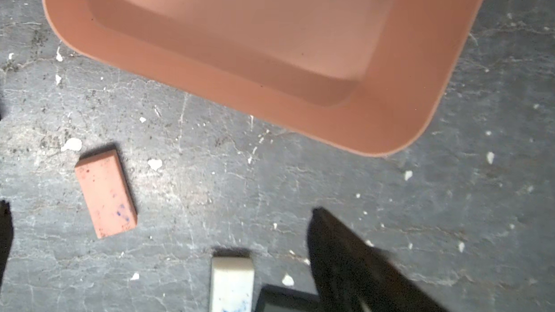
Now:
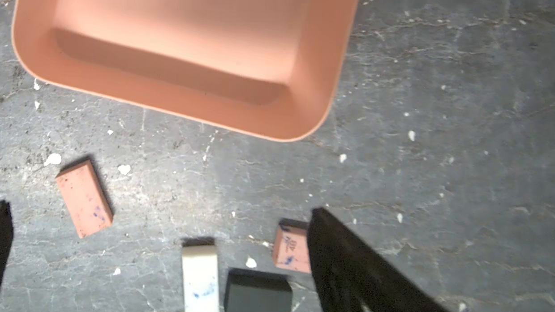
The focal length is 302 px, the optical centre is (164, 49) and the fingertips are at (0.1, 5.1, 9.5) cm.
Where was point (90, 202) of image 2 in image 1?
[113, 198]
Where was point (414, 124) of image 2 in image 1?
[495, 145]
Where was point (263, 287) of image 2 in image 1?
[299, 309]
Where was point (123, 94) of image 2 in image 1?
[164, 76]
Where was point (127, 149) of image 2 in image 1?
[160, 141]
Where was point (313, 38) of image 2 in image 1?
[403, 34]
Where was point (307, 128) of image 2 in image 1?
[395, 142]
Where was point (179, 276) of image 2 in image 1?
[206, 288]
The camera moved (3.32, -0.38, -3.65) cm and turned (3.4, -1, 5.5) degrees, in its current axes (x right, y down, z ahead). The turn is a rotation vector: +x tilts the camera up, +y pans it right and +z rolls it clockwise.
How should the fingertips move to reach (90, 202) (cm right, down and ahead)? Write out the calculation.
In image 1: (113, 198)
Lens distortion: small
Corrected for the turn = (113, 198) rotated by (-3.4, 1, -5.5) degrees = (133, 225)
Parallax in x = 133 - 90 = 43 px
Pixels from centre = 133 - 164 = -31 px
Depth = (focal length * move right - pixels from centre * move ahead) / parallax = (302 * 3.32 - (-31) * (-3.65)) / 43 = (1002.64 - 113.15) / 43 = 889.49 / 43 = 20.7 cm
Right of the camera ~ -5.0 cm
Down from the camera ~ 9.7 cm
From the fingertips = (right, down, depth) - fingertips = (-5.0, 9.7, 20.7) - (0.1, 5.1, 9.5) = (-5.1, 4.6, 11.2) cm
Between the fingers? no
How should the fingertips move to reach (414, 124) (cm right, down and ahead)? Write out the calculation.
In image 1: (495, 145)
Lens distortion: small
Corrected for the turn = (495, 145) rotated by (-3.4, 1, -5.5) degrees = (522, 133)
Parallax in x = 522 - 414 = 108 px
Pixels from centre = 522 - 164 = 358 px
Depth = (focal length * move right - pixels from centre * move ahead) / parallax = (302 * 3.32 - 358 * (-3.65)) / 108 = (1002.64 - (-1306.7)) / 108 = 2309.34 / 108 = 21.4 cm
Right of the camera ~ 17.8 cm
Down from the camera ~ 5.0 cm
From the fingertips = (right, down, depth) - fingertips = (17.8, 5.0, 21.4) - (0.1, 5.1, 9.5) = (17.7, -0.1, 11.9) cm
Between the fingers? no
